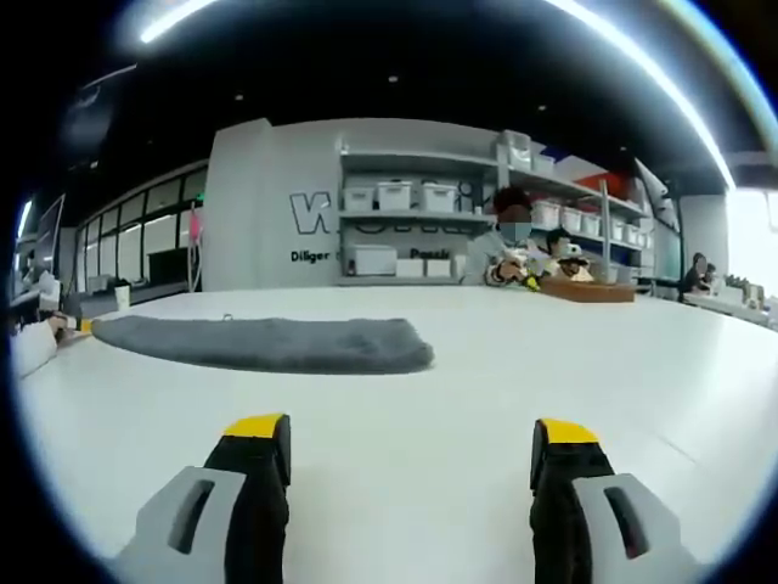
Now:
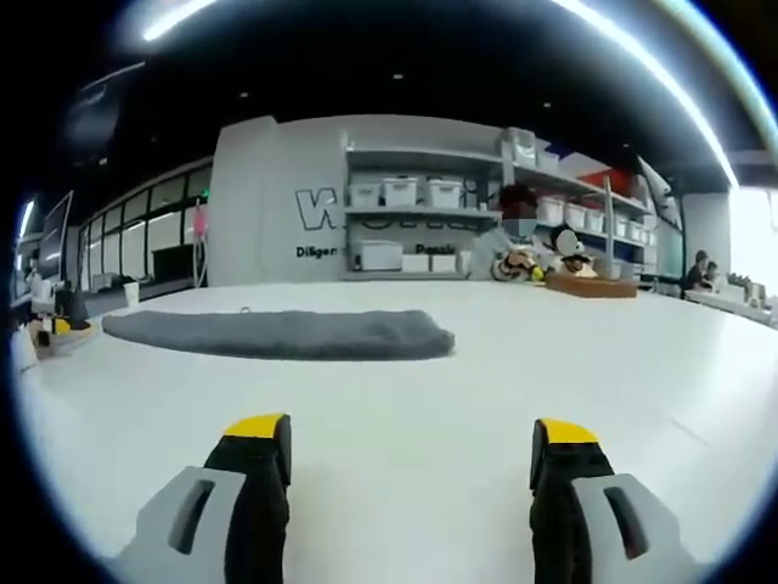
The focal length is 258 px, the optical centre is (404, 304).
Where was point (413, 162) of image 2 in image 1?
[408, 165]
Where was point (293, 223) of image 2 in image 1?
[287, 227]
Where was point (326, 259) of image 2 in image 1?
[320, 264]
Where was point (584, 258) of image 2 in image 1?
[580, 261]
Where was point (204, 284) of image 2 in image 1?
[199, 288]
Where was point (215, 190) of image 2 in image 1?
[211, 193]
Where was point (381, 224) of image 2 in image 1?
[375, 228]
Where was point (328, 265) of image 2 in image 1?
[322, 270]
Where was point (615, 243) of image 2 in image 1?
[612, 247]
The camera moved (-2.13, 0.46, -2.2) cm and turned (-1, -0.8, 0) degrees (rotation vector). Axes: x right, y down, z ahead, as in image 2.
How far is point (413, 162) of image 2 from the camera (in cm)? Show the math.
In image 1: (408, 165)
Lens distortion: too large to triangulate
Depth by eye ≈ 226.8 cm
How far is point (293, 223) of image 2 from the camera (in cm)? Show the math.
In image 1: (287, 227)
Lens distortion: too large to triangulate
Depth by eye ≈ 254.0 cm
